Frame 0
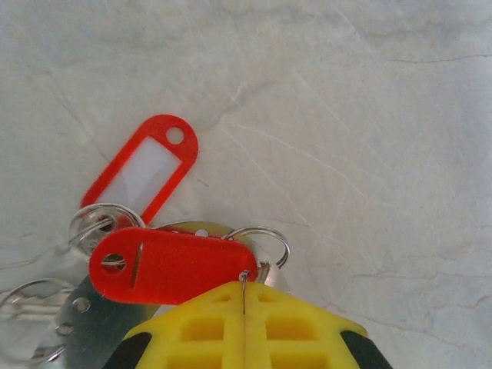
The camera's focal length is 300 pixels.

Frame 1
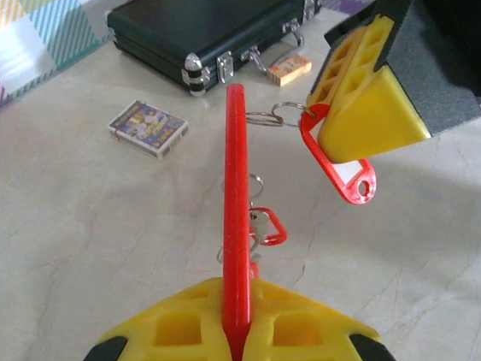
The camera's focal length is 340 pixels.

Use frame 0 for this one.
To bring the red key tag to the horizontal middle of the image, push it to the right.
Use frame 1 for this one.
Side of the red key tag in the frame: right.
